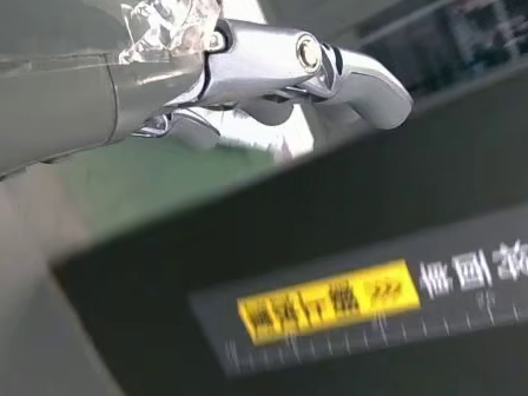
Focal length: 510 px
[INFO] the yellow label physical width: 22 millimetres.
